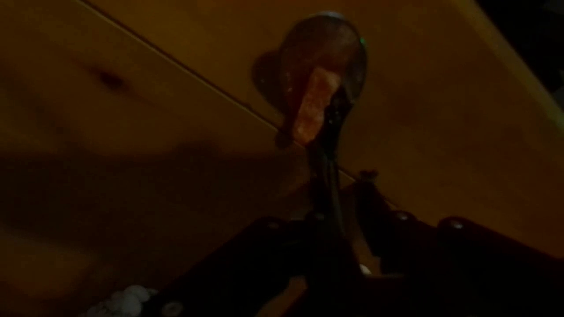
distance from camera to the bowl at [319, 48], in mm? Around 121mm
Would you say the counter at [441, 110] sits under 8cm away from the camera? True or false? False
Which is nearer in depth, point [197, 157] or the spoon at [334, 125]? The spoon at [334, 125]
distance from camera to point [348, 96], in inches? Around 5.0in
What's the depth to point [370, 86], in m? Around 0.138m
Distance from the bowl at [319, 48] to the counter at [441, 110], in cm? Around 6.6cm
